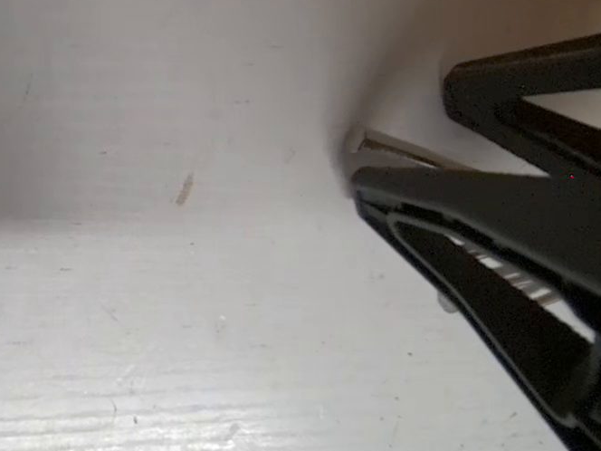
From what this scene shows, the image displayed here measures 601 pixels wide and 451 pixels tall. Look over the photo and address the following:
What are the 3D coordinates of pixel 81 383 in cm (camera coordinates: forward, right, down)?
(15.0, -5.6, 3.9)

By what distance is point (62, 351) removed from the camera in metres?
0.146

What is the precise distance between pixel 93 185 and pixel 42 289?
0.028m

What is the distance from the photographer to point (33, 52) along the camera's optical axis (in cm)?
13.0

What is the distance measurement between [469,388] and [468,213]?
95 mm

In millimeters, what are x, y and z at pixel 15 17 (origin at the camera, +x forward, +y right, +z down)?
(127, -63, -45)

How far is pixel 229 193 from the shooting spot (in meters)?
0.162

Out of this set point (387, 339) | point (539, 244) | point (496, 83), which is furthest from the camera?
point (387, 339)

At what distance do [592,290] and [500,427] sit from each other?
0.394ft

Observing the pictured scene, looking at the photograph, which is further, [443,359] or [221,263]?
[443,359]

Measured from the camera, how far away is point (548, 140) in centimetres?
17.1

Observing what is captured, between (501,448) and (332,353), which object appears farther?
(501,448)

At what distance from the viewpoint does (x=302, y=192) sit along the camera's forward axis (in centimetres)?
17.3

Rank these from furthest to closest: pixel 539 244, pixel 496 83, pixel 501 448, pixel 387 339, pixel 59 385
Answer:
pixel 501 448
pixel 387 339
pixel 496 83
pixel 59 385
pixel 539 244

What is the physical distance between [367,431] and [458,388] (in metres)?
0.032

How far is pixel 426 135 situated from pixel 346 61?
0.105 feet

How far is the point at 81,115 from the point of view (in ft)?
0.454

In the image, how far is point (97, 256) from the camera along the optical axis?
14.7cm

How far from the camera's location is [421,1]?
180 mm

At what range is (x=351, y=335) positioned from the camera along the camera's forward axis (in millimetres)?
190

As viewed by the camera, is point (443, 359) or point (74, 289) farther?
point (443, 359)

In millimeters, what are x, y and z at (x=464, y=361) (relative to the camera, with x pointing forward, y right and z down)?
(213, 45, 40)

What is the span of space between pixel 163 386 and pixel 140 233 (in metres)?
0.041
